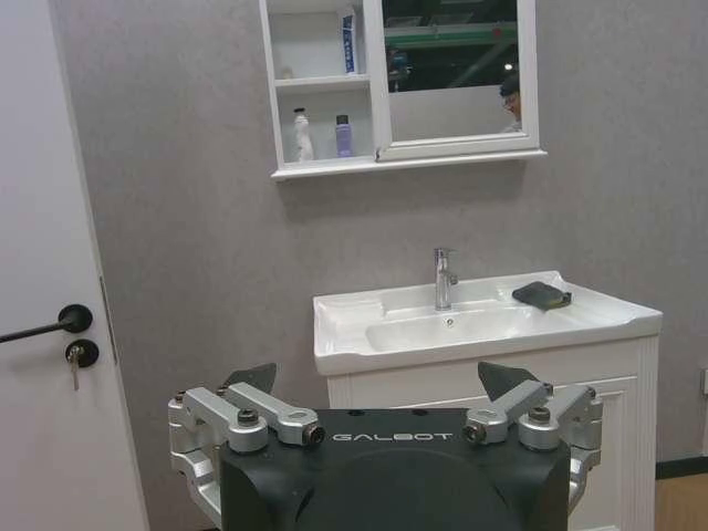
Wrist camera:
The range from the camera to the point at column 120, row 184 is 120.3 cm.
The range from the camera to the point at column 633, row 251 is 137.0 cm.
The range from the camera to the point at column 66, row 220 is 71.1 cm.
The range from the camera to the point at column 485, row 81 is 118.5 cm.
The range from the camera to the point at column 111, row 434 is 77.1 cm.
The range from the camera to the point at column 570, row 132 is 129.6 cm.
